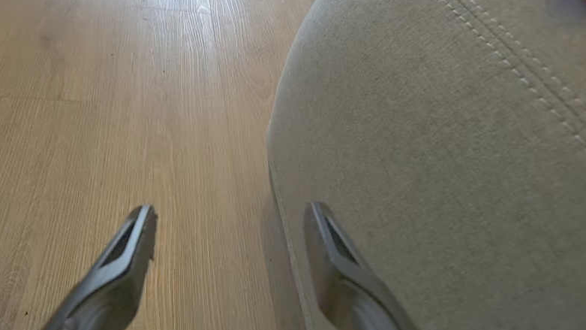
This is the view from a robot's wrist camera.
depth to the seat at (x=497, y=147) = 157 millimetres
the seat at (x=497, y=147) ↔ point (x=541, y=66) distance = 35 millimetres
nearer of point (x=16, y=189) and point (x=10, y=266) = Point (x=10, y=266)
depth reading for point (x=438, y=4) = 197 millimetres
point (x=541, y=66) observed depth = 157 millimetres
point (x=222, y=86) depth from viewpoint = 621 millimetres
